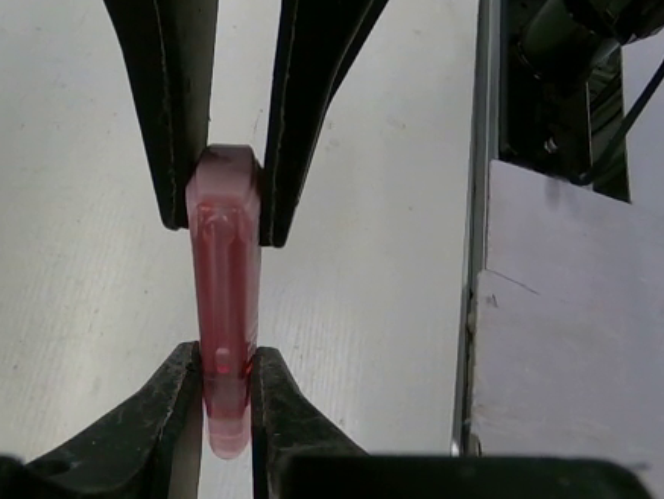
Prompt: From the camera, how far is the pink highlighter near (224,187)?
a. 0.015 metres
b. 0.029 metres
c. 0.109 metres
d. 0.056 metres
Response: c

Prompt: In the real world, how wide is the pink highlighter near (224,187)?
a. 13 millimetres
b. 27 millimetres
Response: a

